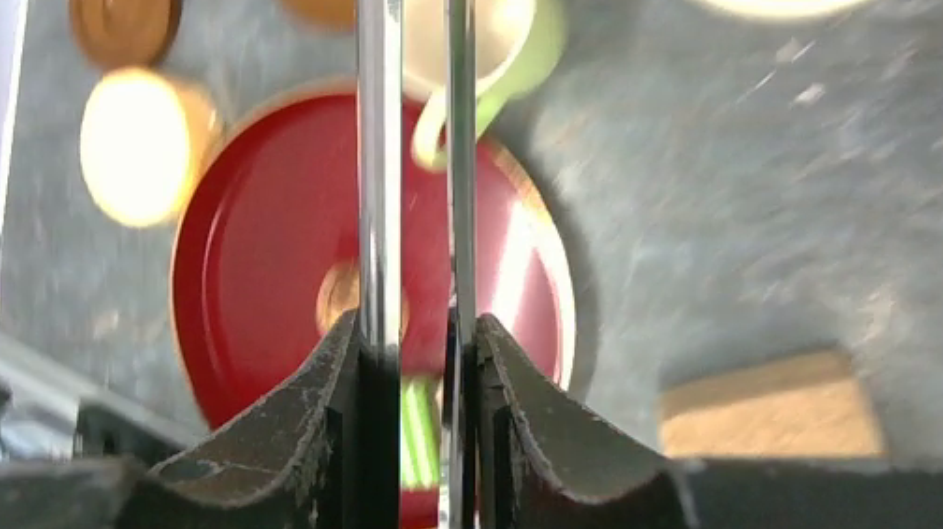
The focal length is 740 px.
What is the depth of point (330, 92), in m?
0.473
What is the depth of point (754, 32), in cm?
38.7
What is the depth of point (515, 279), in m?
0.451
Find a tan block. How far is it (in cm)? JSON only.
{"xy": [799, 404], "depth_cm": 34.9}
